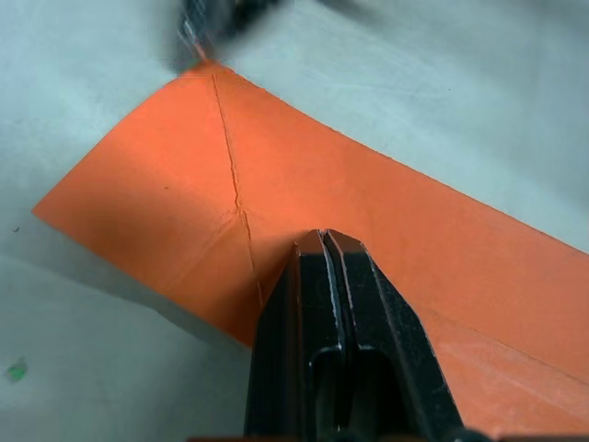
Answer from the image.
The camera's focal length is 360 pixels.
- the surface at (36, 269) depth (from camera): 3.6 inches
- the surface at (486, 63) observed depth: 6.5 inches
- the surface at (488, 219) observed depth: 4.8 inches
- the surface at (87, 226) depth value: 3.6 inches
- the surface at (369, 318) depth estimate: 2.5 inches
